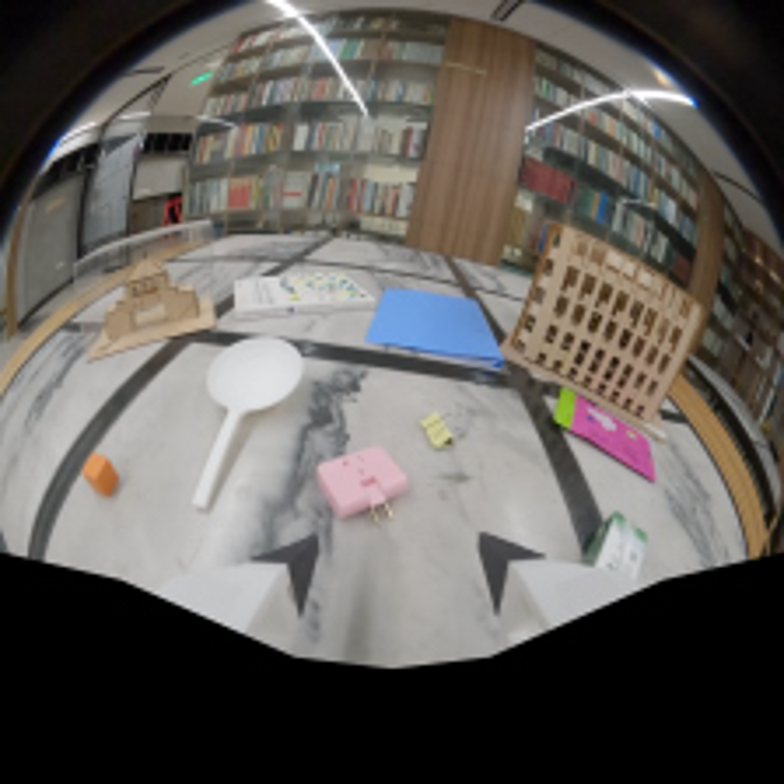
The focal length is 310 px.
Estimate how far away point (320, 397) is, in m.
0.359
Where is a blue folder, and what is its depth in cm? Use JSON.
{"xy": [435, 327], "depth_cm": 56.6}
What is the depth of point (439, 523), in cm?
24.4
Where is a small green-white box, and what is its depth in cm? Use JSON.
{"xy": [617, 540], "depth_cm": 18.9}
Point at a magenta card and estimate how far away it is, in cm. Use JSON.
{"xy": [607, 432], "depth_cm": 38.5}
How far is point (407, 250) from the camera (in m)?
1.306
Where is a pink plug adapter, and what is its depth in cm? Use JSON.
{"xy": [362, 477], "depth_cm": 24.3}
